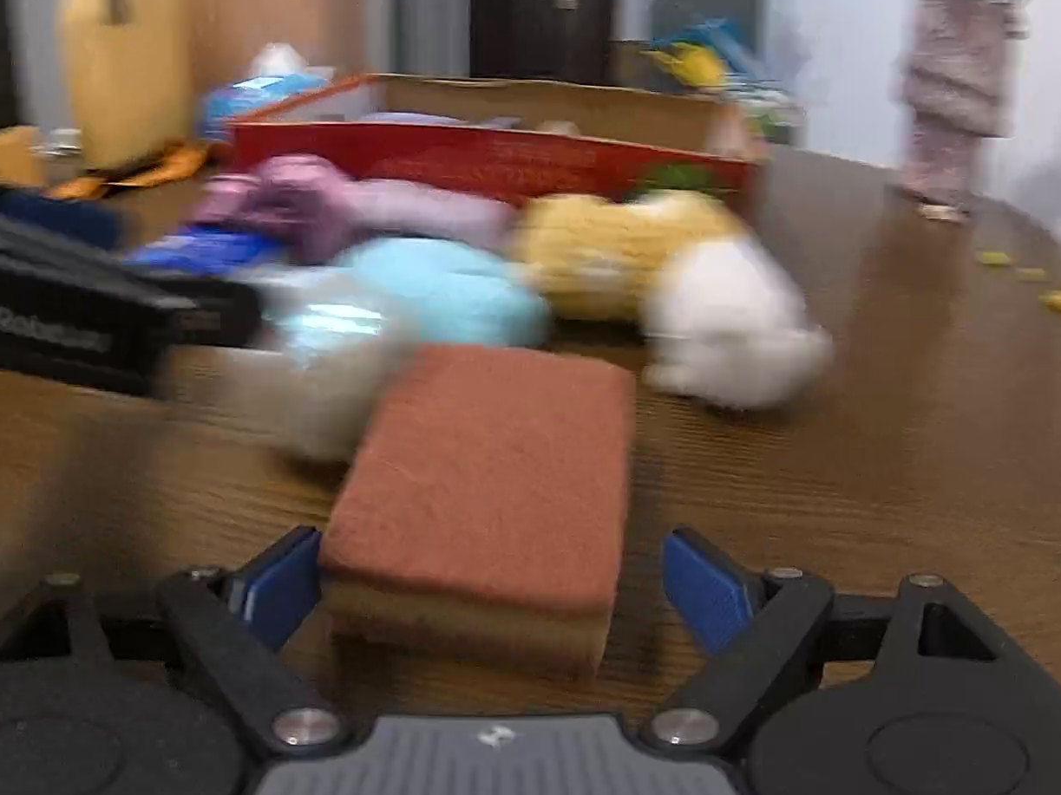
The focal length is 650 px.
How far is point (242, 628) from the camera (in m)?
0.07
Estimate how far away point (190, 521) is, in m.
0.19
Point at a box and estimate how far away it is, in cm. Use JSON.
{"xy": [706, 137], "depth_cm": 49.8}
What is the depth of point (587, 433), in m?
0.17
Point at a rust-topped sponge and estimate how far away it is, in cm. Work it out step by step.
Location: (475, 528)
Edges: (349, 476), (622, 524)
Size in the image = √((622 - 349)² + (524 - 476)²) = 277 px
Real size ≈ 6.3 cm
Depth = focal length · real size / size in the image = 650 · 6.3 / 277 = 14.8 cm
